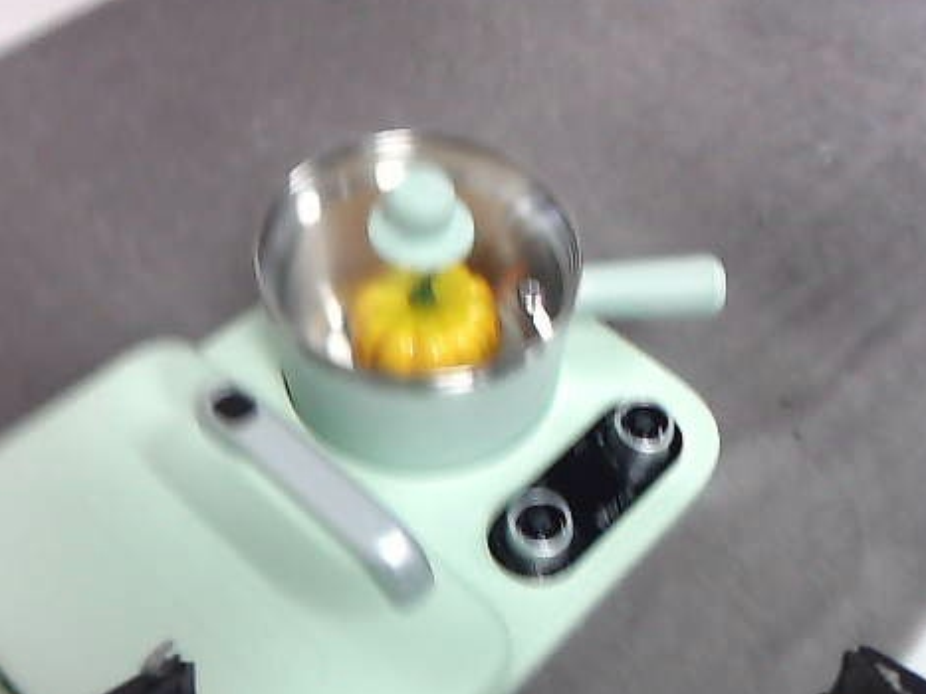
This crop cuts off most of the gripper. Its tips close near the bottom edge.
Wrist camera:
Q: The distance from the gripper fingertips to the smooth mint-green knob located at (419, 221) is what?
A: It's 316 millimeters.
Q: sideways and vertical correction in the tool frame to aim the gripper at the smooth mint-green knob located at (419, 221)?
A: Go 46 millimeters to the left and 32 millimeters up.
